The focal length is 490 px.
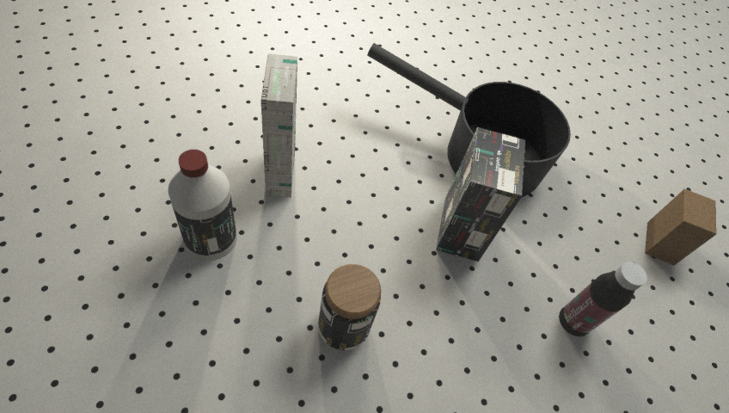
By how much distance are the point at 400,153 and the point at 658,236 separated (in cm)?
41.0

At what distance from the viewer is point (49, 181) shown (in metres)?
0.695

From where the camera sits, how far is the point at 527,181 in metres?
0.751

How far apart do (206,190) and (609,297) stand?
0.485 metres

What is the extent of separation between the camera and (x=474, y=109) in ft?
2.737

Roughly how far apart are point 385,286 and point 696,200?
1.531 feet

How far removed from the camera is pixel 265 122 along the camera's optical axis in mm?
606

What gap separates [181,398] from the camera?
55.8 centimetres

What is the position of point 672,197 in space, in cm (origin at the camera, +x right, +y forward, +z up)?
(52.3, 83.9, 1.5)

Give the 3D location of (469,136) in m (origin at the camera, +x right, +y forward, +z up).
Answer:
(0.156, 0.734, 0.104)

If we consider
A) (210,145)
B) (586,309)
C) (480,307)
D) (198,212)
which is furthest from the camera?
(210,145)

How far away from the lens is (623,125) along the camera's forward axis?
0.929 metres

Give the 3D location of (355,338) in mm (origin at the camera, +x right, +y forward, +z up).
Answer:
(-11, 579, -155)

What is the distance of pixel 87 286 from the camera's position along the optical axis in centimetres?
61.7

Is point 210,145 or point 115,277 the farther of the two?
point 210,145

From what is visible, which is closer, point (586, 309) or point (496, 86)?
point (586, 309)

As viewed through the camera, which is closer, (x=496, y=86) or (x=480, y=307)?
(x=480, y=307)

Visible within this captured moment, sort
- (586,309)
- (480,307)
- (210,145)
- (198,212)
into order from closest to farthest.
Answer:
(198,212) < (586,309) < (480,307) < (210,145)

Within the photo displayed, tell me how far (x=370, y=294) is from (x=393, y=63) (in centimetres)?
39.3

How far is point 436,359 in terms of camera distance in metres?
0.623

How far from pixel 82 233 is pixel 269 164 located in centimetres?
26.3

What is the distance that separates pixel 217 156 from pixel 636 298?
0.656 m

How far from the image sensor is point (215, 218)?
587 millimetres
